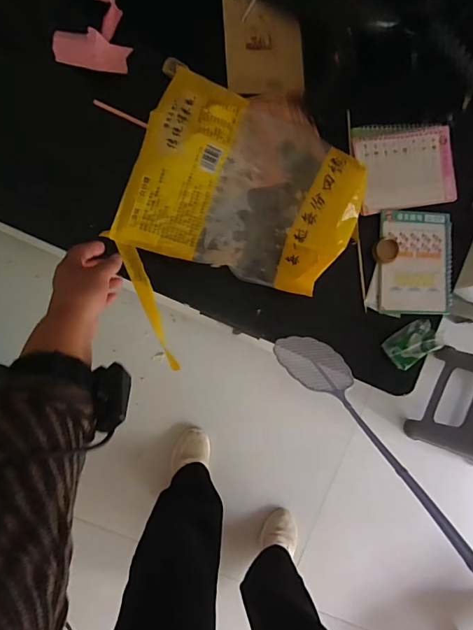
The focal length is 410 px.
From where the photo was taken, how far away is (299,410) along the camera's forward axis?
1.119 m

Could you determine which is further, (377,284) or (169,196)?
(377,284)

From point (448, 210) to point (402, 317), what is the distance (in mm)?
210

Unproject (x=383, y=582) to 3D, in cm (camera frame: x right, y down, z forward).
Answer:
(45.4, 82.9, 127.2)

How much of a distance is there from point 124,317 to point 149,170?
0.555m

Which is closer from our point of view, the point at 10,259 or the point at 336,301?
the point at 336,301

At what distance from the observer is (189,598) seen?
2.091ft

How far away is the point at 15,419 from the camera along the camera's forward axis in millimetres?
318

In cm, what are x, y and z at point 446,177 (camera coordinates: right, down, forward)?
(35.7, -23.3, 71.2)

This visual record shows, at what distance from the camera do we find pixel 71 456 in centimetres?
33.6

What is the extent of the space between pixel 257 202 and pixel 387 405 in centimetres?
75.6

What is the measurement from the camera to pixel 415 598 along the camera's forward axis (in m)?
1.228

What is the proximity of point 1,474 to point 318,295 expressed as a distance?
0.573 m

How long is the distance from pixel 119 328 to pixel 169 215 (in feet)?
1.796

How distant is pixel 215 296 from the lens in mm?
774

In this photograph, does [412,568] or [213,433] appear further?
[412,568]

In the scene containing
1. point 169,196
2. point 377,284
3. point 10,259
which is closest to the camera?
point 169,196

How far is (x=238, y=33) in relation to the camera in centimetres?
68.3

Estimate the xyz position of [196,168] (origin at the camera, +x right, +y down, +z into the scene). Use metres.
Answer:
(-0.058, -0.215, 0.608)

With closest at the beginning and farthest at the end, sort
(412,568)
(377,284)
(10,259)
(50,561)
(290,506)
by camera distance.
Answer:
(50,561) → (377,284) → (10,259) → (290,506) → (412,568)

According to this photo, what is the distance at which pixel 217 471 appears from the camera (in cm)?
109.4

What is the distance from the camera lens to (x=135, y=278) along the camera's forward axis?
25.62 inches

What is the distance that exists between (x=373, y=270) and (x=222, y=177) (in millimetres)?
296
